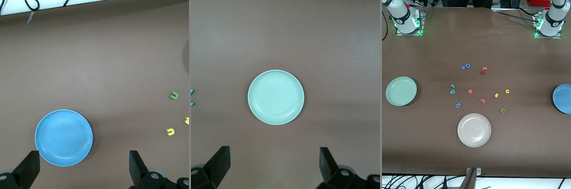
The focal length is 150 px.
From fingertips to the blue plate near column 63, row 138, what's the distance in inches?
15.7

